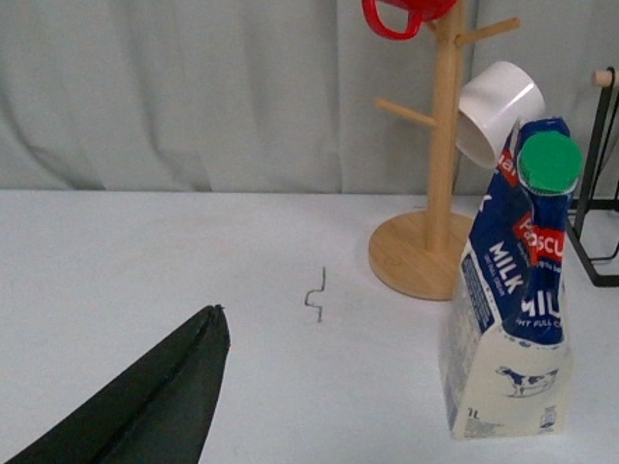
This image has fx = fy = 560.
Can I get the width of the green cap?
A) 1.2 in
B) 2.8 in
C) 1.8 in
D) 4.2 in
A
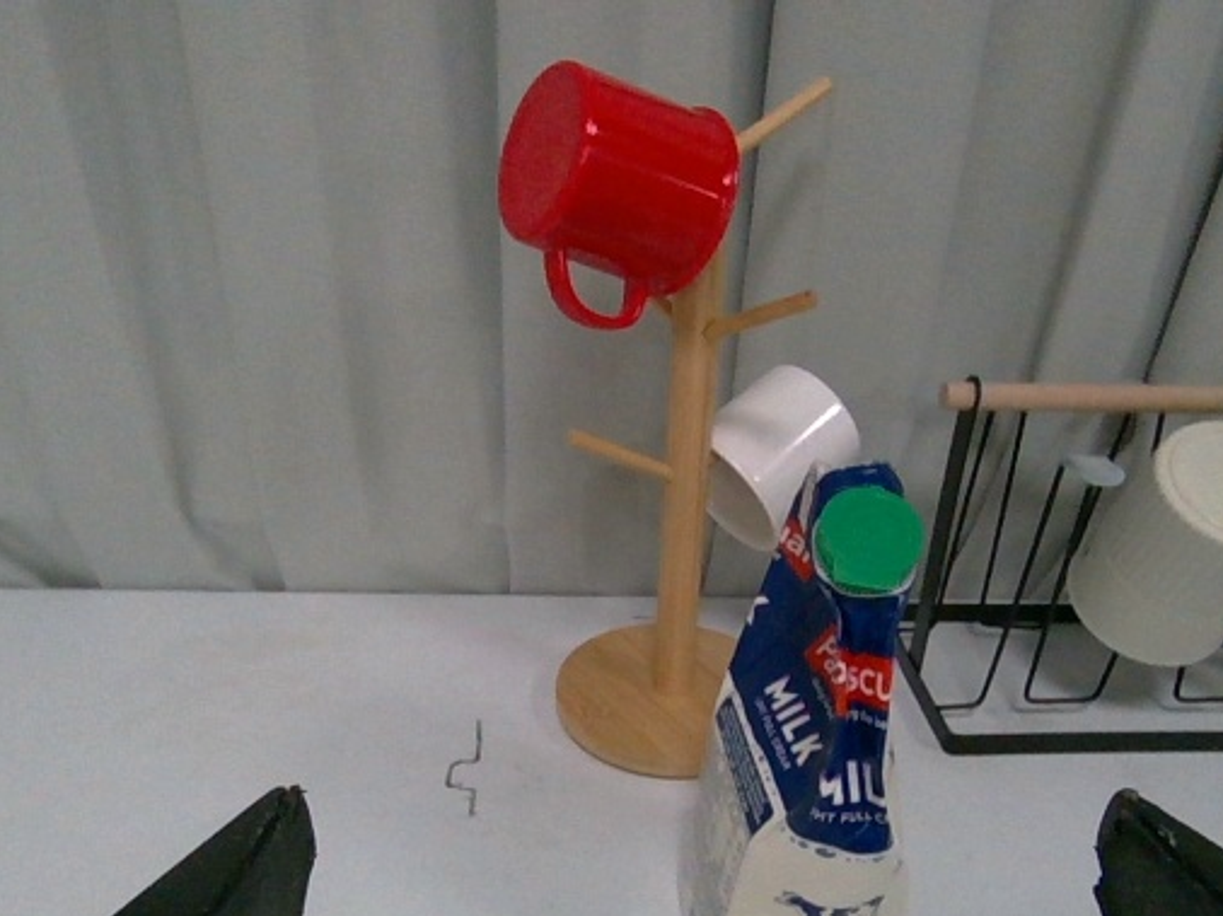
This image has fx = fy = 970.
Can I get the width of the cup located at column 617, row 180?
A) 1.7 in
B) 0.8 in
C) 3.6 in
C
